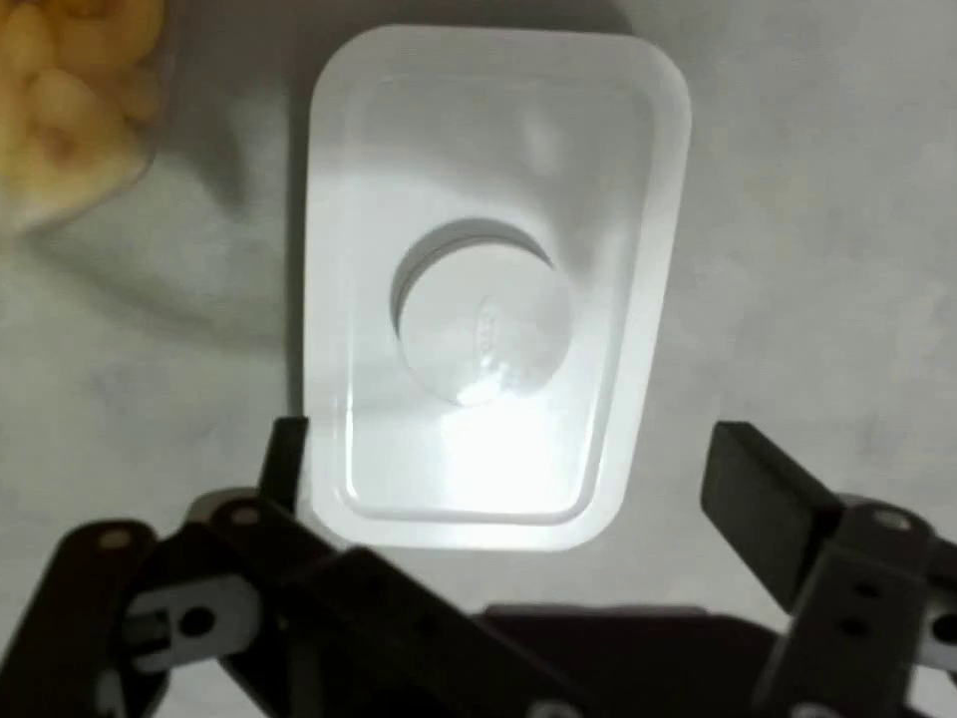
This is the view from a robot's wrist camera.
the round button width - 5.9 cm.
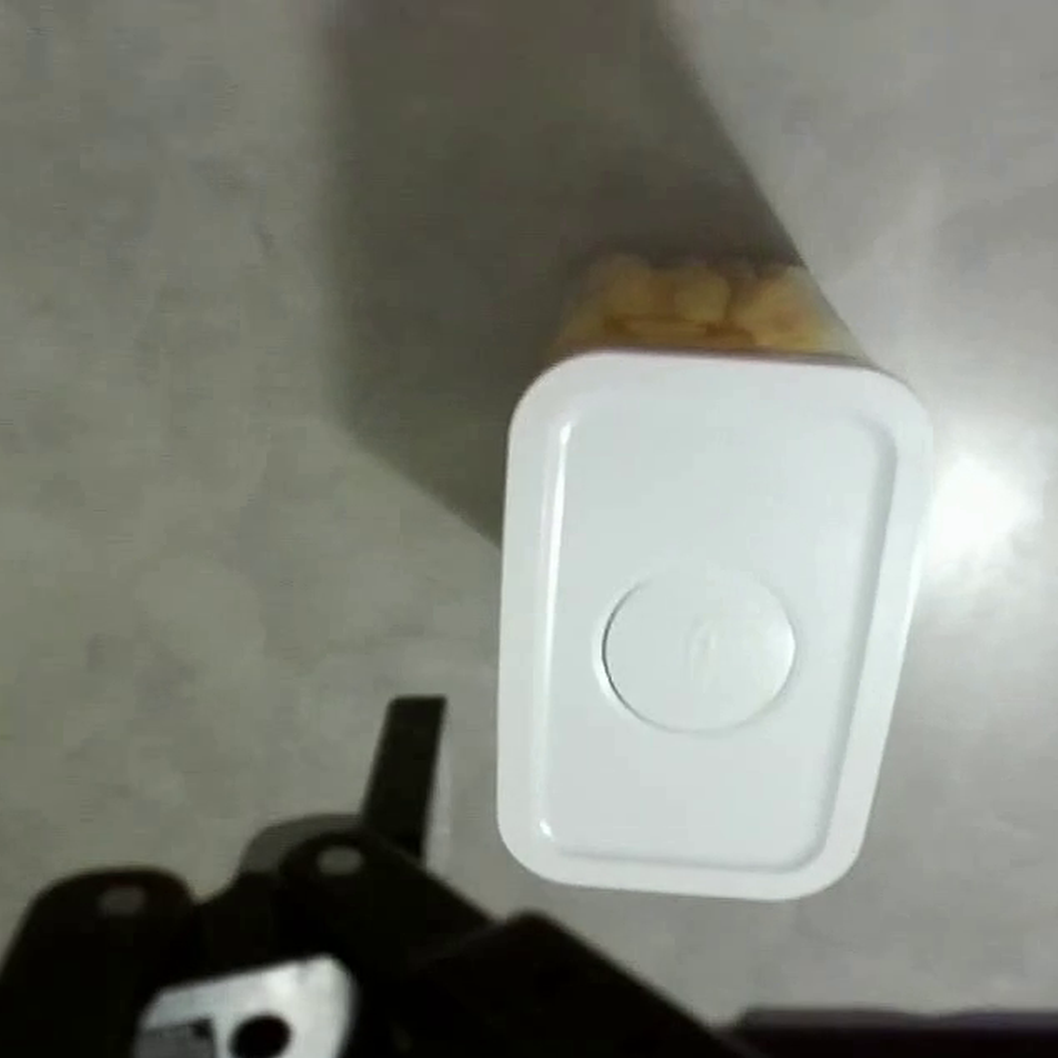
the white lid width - 10.5 cm.
